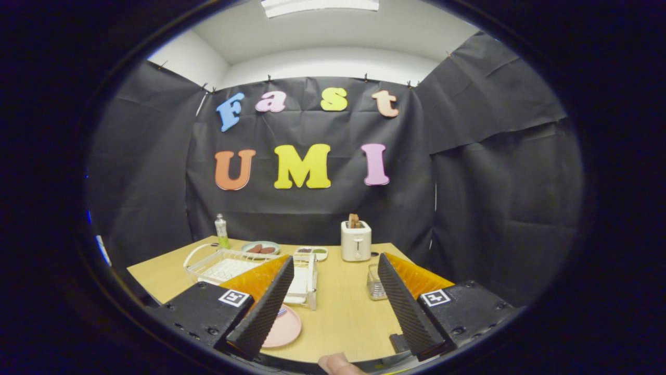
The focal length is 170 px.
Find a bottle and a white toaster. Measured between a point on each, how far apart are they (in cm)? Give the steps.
Bottle: at (222, 230), depth ≈ 66.4 cm
White toaster: at (356, 240), depth ≈ 64.8 cm
Offset in the image plane ≈ 64.8 cm
Depth offset = 66.4 - 64.8 = 1.6 cm
Total distance = sqrt(offset in the image plane^2 + depth offset^2) = sqrt(64.8^2 + 1.6^2) = 64.8 cm
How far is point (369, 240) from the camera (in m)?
0.661
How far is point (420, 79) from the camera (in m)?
1.044
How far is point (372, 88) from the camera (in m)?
1.045
